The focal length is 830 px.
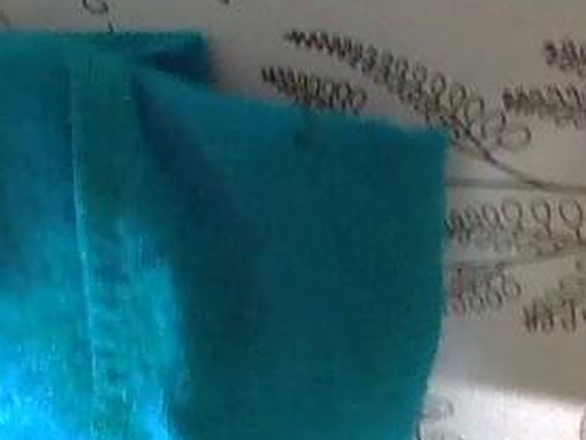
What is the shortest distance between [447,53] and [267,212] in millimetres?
27

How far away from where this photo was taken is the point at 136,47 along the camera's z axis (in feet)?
0.326

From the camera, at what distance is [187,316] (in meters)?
0.100

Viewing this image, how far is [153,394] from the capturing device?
0.342 feet

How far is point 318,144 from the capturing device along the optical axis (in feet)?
0.312

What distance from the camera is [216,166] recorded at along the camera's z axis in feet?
0.317

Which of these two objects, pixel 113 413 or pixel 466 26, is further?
pixel 113 413

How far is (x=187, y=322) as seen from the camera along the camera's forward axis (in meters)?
0.101

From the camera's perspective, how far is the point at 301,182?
96 millimetres

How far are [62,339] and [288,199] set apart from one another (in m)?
0.036

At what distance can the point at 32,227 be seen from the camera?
102 mm

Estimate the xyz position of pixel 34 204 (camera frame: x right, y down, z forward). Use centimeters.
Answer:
(-3.2, -0.2, 10.1)

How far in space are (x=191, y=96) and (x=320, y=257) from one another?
0.024 meters

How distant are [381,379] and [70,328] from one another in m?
0.040

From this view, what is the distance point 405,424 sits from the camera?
4.15 inches

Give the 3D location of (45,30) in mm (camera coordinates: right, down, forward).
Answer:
(-32, -25, 107)

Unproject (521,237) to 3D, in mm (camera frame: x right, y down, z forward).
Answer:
(26, 2, 95)
